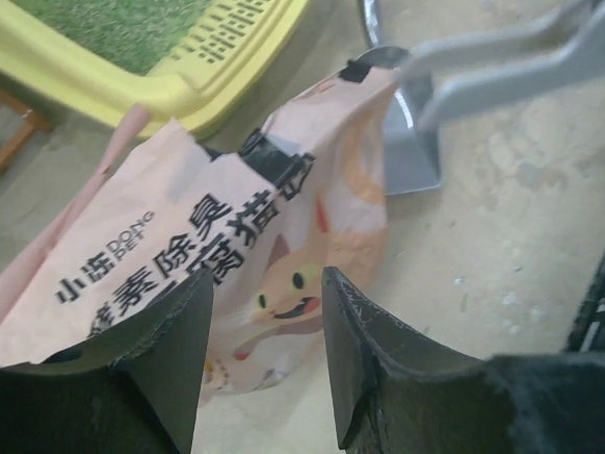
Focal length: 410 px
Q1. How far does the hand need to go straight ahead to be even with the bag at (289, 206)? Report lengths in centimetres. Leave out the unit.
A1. 6.8

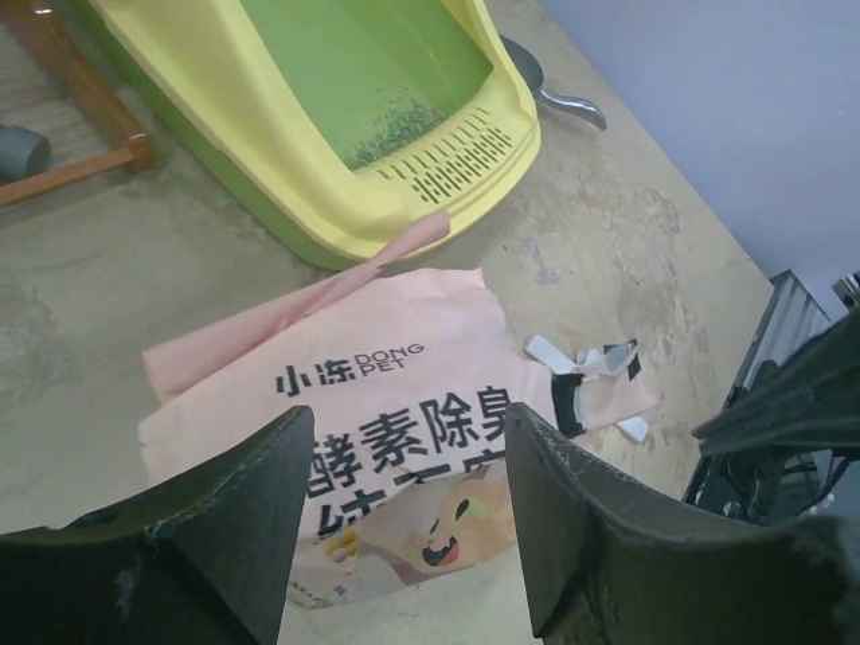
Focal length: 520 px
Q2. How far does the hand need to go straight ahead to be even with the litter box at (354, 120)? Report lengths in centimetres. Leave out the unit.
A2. 38.0

